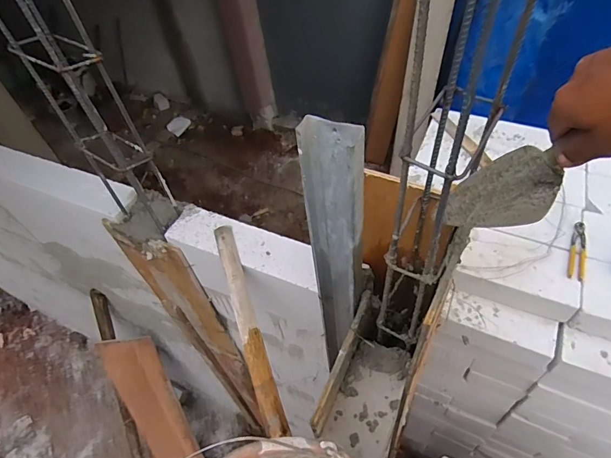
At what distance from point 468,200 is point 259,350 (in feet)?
1.469

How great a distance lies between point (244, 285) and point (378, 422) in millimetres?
356

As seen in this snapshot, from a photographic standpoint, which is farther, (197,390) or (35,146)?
(197,390)

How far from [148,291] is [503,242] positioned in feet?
3.753

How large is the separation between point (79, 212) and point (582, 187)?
1520 millimetres

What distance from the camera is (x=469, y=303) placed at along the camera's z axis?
118.8 cm

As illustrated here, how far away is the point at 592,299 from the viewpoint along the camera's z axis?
1.065 m

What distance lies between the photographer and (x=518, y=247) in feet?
3.899

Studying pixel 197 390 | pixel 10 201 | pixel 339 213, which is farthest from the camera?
pixel 197 390

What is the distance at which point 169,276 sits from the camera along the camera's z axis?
3.591 feet

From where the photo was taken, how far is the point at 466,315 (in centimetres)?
117.4

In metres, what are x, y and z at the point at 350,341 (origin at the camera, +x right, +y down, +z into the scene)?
(0.075, 0.184, 0.656)

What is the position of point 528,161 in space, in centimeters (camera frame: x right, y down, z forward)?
(26.0, -7.8, 44.9)

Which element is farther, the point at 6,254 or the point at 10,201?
the point at 6,254

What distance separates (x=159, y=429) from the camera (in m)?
1.964

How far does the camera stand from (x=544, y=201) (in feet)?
1.409

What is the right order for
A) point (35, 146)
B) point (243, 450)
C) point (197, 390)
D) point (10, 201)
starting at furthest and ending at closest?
point (197, 390) > point (35, 146) > point (10, 201) > point (243, 450)

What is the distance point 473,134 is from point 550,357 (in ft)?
2.878

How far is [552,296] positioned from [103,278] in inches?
56.84

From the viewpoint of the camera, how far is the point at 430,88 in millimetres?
2704

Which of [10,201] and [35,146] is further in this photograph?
[35,146]

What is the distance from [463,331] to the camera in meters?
1.174

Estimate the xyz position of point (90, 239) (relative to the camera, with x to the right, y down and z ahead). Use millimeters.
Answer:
(-601, 30, 1183)
